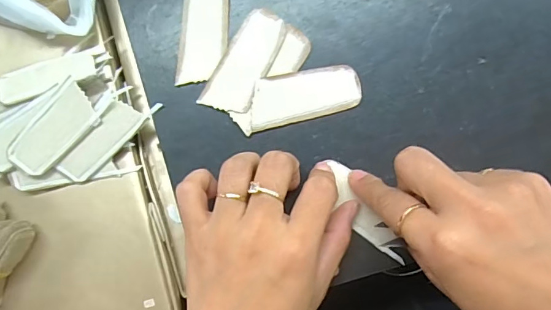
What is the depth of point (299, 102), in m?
0.278
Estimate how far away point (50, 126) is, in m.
0.288
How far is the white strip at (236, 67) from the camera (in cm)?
28.4
